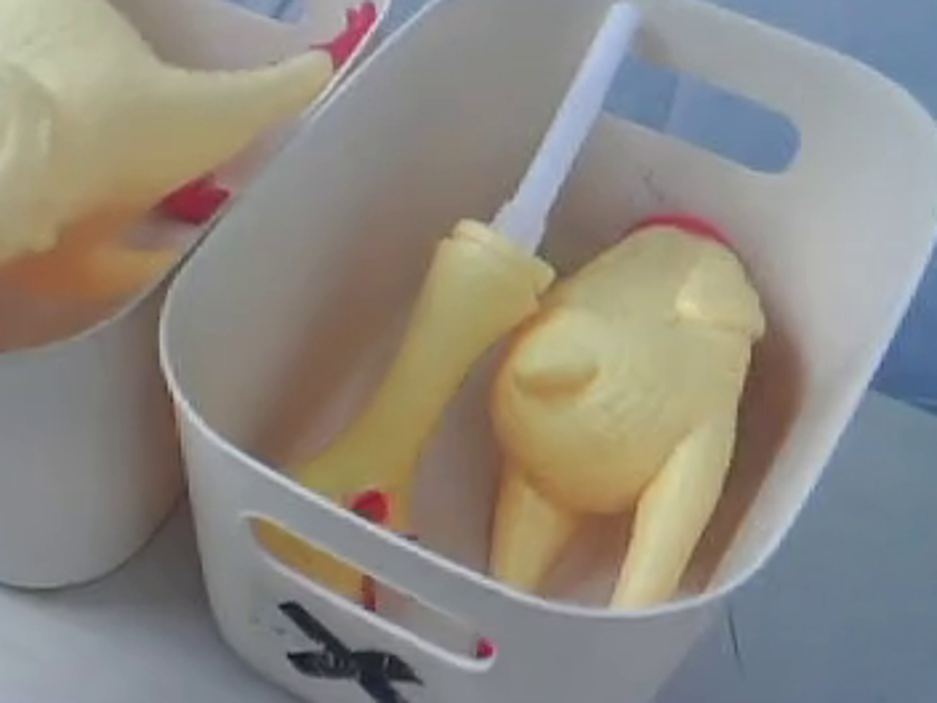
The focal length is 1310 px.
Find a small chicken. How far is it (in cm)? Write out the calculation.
Position in the image: (618, 387)
Edge pixels: (496, 375), (733, 437)
Apparent size = √((733 - 496)² + (437 - 375)²) = 245 px
Real size ≈ 8.0 cm
Depth = focal length × real size / apparent size = 1310 × 8.0 / 245 = 42.8 cm
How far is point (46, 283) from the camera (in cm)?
36.7
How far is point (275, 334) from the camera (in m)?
0.435
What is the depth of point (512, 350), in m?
0.445
